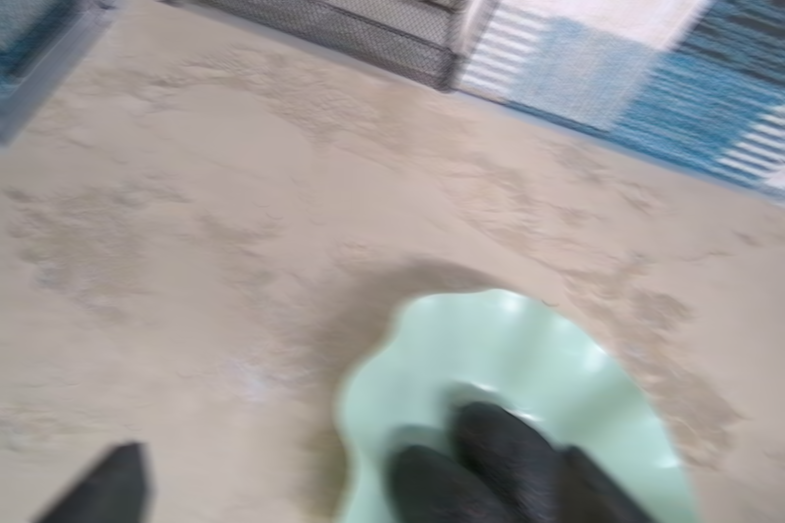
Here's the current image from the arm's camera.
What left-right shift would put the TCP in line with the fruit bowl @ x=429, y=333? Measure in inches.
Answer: 2.3 inches right
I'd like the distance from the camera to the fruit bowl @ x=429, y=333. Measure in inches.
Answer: approximately 13.6 inches
